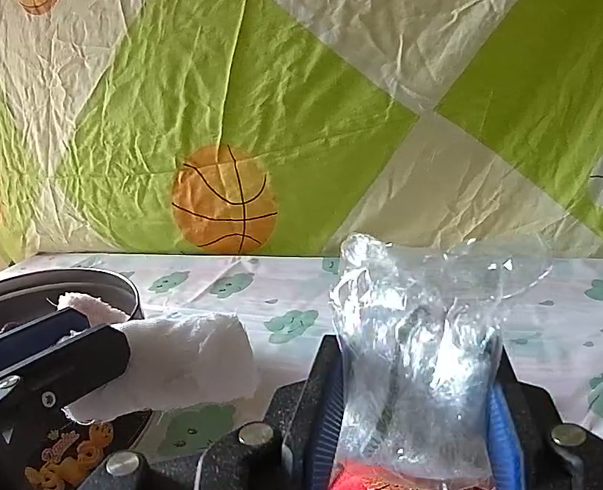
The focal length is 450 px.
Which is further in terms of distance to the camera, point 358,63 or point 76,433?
point 358,63

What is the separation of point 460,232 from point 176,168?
1.155 ft

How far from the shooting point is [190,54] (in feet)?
1.607

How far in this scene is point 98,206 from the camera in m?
0.618

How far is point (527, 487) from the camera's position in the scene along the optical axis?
0.202ft

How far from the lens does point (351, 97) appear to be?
17.79 inches

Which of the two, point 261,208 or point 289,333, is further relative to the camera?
point 261,208

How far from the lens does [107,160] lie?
1.904 ft

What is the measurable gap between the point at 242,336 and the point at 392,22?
0.368 m

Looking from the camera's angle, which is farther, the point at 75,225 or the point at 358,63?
the point at 75,225

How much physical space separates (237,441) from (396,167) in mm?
431

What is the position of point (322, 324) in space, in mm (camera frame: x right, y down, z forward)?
(18, 69, 393)

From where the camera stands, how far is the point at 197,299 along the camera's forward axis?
1.572 ft

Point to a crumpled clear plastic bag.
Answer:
[418, 358]

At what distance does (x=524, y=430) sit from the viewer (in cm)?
7.3

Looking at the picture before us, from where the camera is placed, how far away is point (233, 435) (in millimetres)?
83

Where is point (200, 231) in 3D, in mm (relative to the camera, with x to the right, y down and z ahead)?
(-131, -17, 577)

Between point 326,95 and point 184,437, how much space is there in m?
0.353
